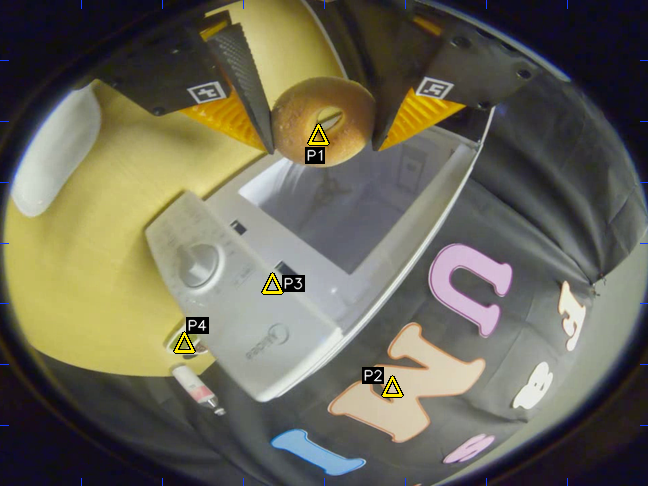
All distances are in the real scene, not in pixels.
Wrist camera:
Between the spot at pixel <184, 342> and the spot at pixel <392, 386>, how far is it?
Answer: My estimate is 0.517 m.
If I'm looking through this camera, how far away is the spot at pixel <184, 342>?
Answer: Depth: 0.353 m.
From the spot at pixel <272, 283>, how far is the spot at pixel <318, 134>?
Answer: 0.112 m or so.
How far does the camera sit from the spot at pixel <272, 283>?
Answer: Its depth is about 0.141 m.
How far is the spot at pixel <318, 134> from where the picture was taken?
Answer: 0.116 m.
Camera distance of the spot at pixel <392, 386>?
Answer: Maybe 0.430 m.
